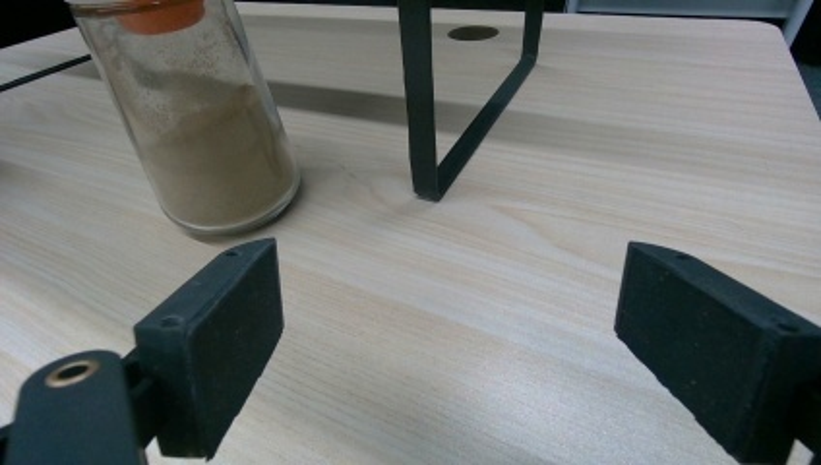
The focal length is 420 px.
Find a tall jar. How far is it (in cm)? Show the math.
Location: (175, 62)
Opposite edges: (129, 129), (257, 70)
Size in the image = √((257 - 129)² + (129 - 70)²) = 141 px
True size ≈ 4.4 cm
Depth = focal length × true size / size in the image = 420 × 4.4 / 141 = 13.1 cm
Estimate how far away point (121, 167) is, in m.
0.204
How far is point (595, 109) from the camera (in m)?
0.214
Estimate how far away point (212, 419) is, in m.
0.052
